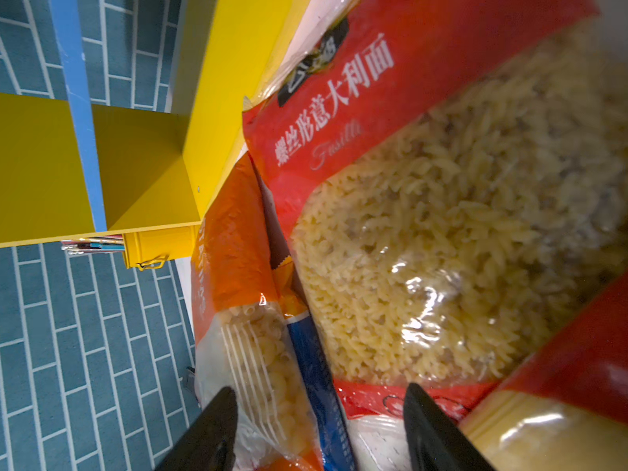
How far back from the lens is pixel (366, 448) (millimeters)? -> I'd say 211 mm.
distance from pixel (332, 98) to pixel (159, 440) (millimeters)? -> Close to 780 mm.
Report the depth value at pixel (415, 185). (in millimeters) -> Approximately 109 mm.
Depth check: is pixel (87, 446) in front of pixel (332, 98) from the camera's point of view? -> no
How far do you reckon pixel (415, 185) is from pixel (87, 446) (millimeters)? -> 788 mm or so.
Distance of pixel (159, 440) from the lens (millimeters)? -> I'd estimate 599 mm.
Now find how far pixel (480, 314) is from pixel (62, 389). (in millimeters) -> 784 mm or so.
